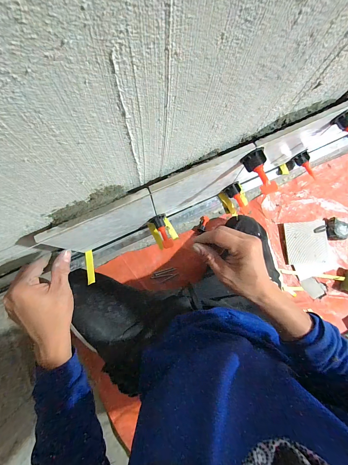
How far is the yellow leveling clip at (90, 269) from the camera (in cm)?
40.8
